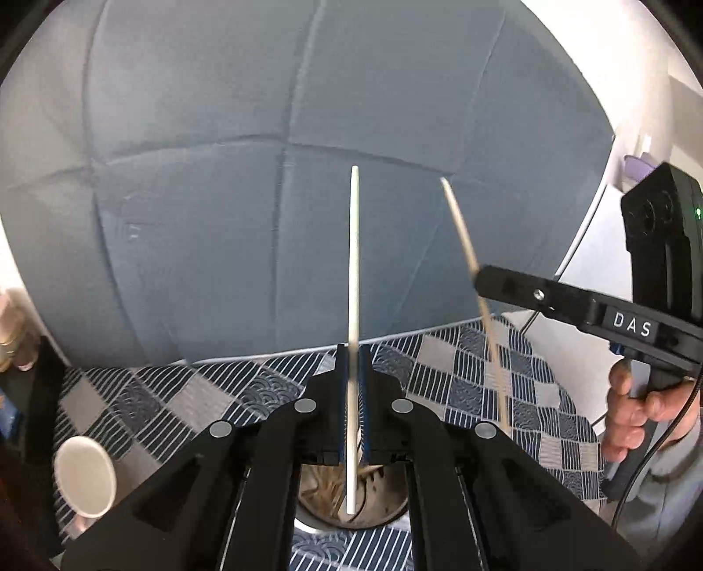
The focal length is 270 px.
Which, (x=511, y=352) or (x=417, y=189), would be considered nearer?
(x=417, y=189)

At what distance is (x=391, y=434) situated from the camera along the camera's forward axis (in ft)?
0.230

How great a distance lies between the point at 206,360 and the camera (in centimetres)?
36.5

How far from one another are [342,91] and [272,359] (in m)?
0.378

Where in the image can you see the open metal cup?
(382, 495)

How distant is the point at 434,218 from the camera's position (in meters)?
0.341

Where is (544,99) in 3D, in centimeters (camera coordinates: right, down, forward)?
(30.4, -29.3, 26.2)

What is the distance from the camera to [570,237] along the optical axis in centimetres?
56.9

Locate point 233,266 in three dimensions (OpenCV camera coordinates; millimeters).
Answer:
(-129, -22, 280)

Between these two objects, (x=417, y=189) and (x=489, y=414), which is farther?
(x=489, y=414)

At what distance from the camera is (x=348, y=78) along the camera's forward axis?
0.633ft

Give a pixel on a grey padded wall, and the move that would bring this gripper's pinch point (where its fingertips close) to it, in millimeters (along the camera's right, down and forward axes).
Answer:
(307, 131), offset (-39, -175, 85)

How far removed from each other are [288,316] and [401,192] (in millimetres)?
219

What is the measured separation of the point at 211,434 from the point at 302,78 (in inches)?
9.90

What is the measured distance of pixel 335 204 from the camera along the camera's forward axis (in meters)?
0.277

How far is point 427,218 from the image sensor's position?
336 mm

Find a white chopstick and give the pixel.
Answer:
[354, 263]

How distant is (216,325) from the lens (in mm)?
327

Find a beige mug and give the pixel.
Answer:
(85,476)

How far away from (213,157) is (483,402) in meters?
0.544

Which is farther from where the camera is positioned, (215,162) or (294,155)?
(294,155)
